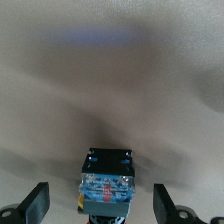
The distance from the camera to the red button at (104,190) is 13 centimeters.
